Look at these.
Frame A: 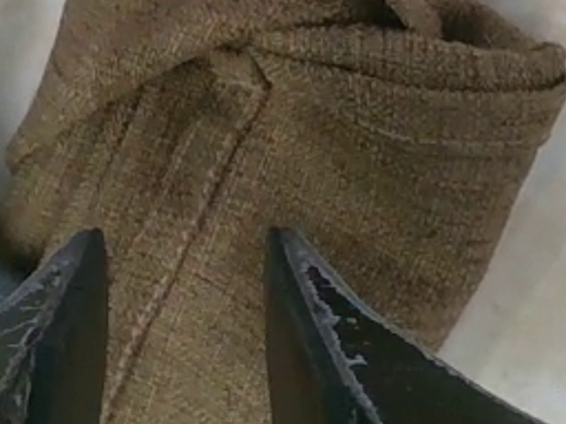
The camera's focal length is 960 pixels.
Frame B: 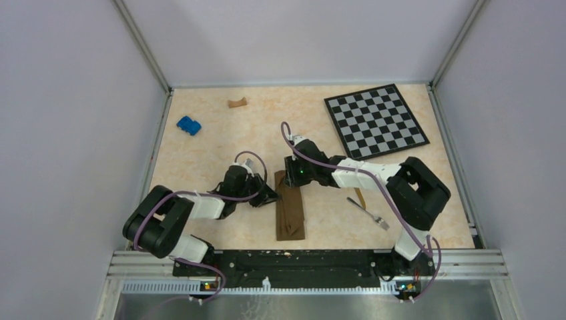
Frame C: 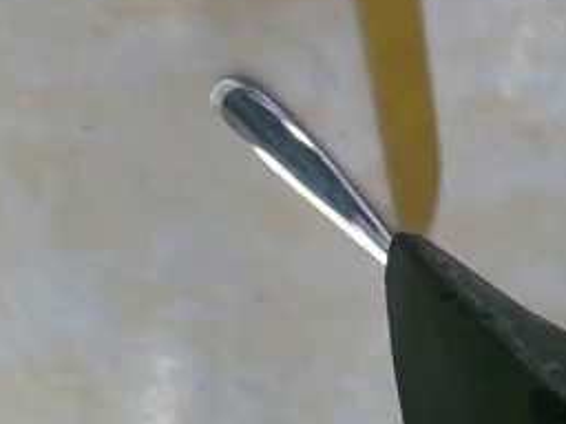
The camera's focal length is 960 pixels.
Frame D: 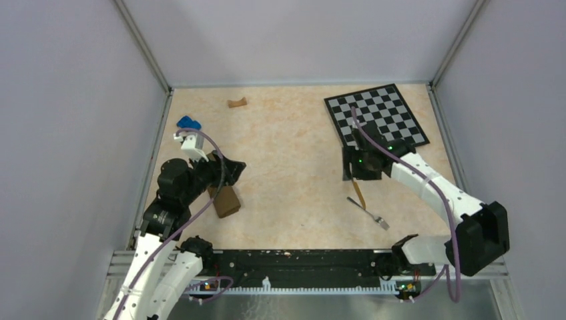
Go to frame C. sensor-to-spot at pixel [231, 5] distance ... 24.5 cm
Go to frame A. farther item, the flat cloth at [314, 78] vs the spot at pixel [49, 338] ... the flat cloth at [314, 78]
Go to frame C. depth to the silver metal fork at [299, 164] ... 26.6 cm
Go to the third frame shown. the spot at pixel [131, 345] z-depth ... 30.3 cm
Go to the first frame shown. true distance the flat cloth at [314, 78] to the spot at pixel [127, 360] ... 6.6 cm
